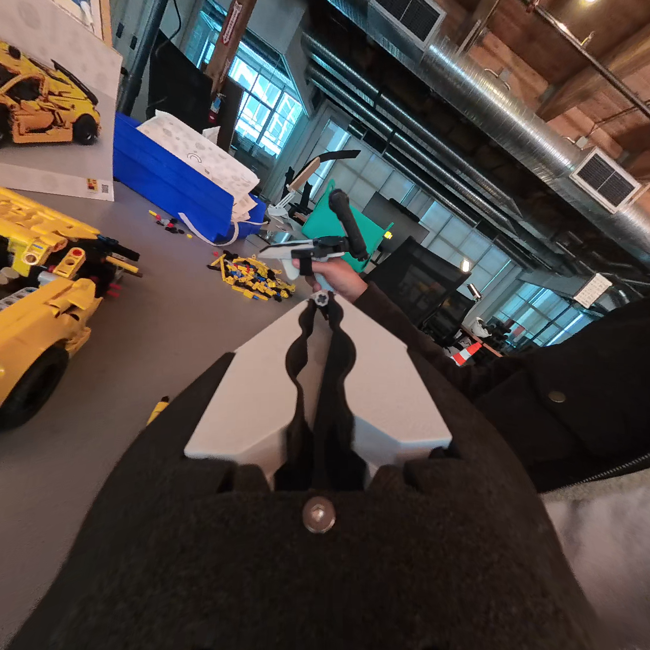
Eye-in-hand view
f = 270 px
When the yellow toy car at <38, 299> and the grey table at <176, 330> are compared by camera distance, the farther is the grey table.
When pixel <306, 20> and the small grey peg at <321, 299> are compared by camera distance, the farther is pixel <306, 20>.
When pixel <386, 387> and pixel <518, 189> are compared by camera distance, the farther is pixel <518, 189>.
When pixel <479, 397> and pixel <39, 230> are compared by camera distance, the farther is pixel <479, 397>.
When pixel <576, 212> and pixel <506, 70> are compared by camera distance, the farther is pixel <576, 212>.
